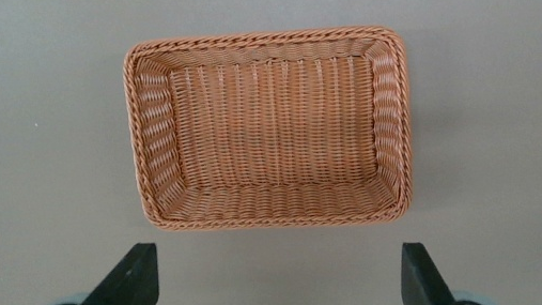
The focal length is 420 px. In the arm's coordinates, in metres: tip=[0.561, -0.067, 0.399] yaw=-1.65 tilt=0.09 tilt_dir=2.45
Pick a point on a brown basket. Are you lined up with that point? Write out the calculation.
Brown basket: at (272, 128)
Spot straight below the gripper: (315, 93)
Error right in the picture ≈ -0.059 m
Error up in the picture ≈ -0.048 m
Picture right, in the arm's axes = (cos(yaw), sin(yaw)) = (cos(-1.65), sin(-1.65)) = (-0.079, -0.997)
Picture up, in the arm's axes = (-sin(yaw), cos(yaw)) = (0.997, -0.079)
Move = error right · picture right + error up · picture up = -0.059 · (-0.079, -0.997) + (-0.048) · (0.997, -0.079) = (-0.043, 0.063) m
New position = tip + move = (0.561, -0.067) + (-0.043, 0.063) = (0.518, -0.004) m
Distance to move = √((-0.043)² + 0.063²) = 0.076 m
Lined up (within 0.02 m)? 0.076 ≥ 0.02, so no
